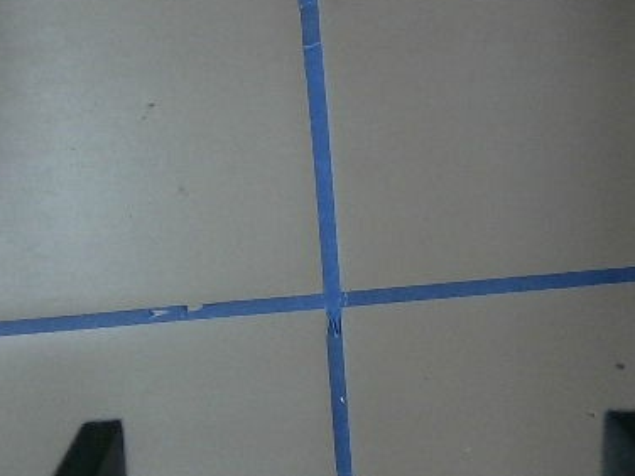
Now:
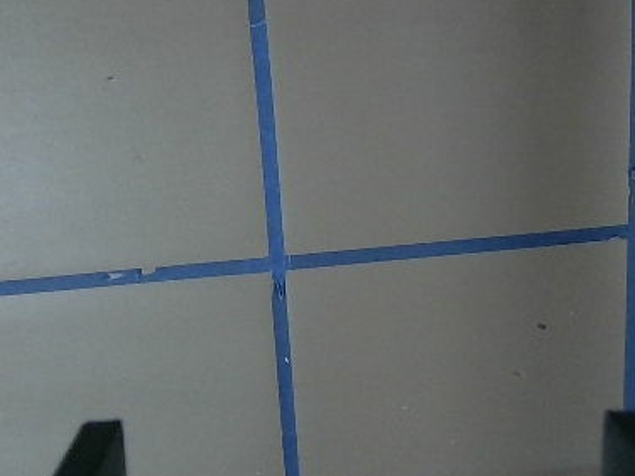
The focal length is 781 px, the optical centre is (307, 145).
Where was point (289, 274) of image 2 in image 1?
[345, 311]
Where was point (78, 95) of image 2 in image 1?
[117, 124]
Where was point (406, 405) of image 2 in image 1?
[470, 447]
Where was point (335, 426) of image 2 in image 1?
[393, 467]
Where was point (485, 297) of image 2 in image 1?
[558, 336]
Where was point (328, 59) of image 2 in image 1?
[389, 83]
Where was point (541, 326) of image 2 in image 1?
[619, 366]
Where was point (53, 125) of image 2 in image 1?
[91, 156]
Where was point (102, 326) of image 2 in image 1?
[146, 364]
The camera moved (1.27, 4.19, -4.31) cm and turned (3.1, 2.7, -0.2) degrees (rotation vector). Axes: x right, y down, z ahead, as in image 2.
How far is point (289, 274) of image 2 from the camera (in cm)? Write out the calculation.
Match in image 1: (345, 311)
Lens distortion: small
Corrected for the turn = (345, 311) rotated by (-3.1, -2.7, 0.2) degrees = (308, 356)
Parallax in y = 356 - 274 = 82 px
Pixels from centre = 356 - 145 = 211 px
Depth = (focal length · move down - pixels from centre · move ahead) / parallax = (781 · 4.19 - 211 · (-4.31)) / 82 = (3272.39 - (-909.41)) / 82 = 4181.8 / 82 = 51.0 cm
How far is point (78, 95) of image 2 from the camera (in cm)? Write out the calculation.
Match in image 1: (117, 124)
Lens distortion: small
Corrected for the turn = (117, 124) rotated by (-3.1, -2.7, 0.2) degrees = (78, 166)
Parallax in y = 166 - 95 = 71 px
Pixels from centre = 166 - 145 = 21 px
Depth = (focal length · move down - pixels from centre · move ahead) / parallax = (781 · 4.19 - 21 · (-4.31)) / 71 = (3272.39 - (-90.51)) / 71 = 3362.9 / 71 = 47.4 cm
